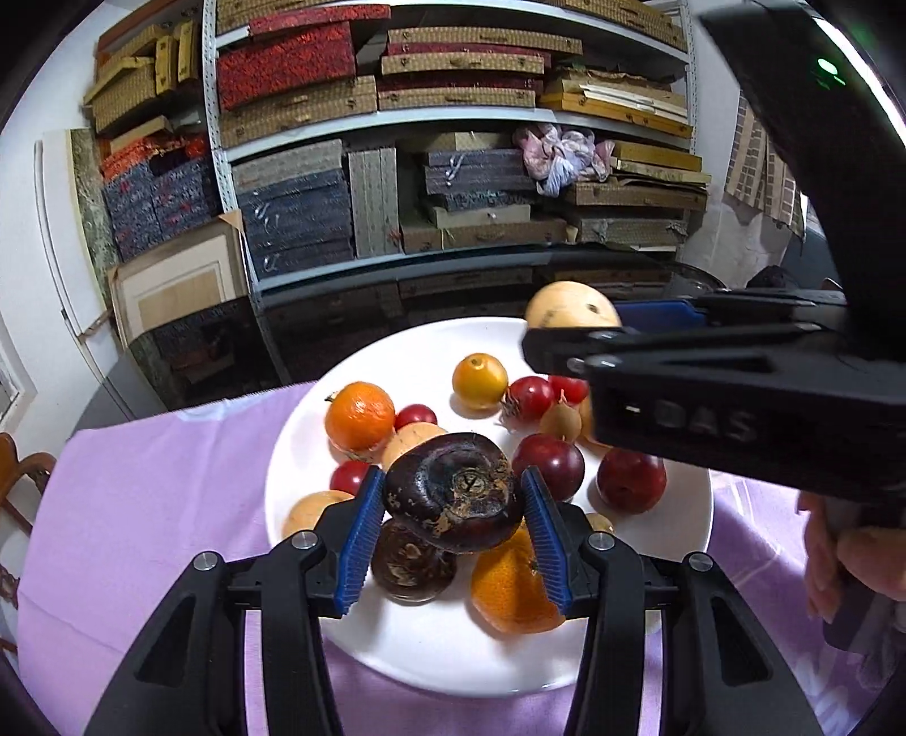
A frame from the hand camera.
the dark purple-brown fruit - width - 4 cm
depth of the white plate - 12 cm
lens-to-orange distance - 12 cm
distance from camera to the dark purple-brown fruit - 11 cm
